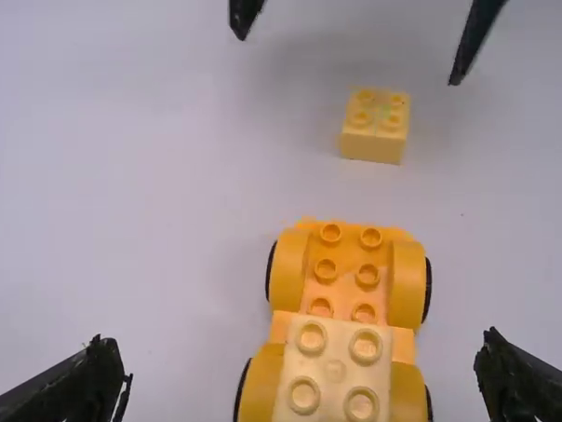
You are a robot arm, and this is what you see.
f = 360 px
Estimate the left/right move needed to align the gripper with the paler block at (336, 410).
1.1 centimeters to the right, more or less.
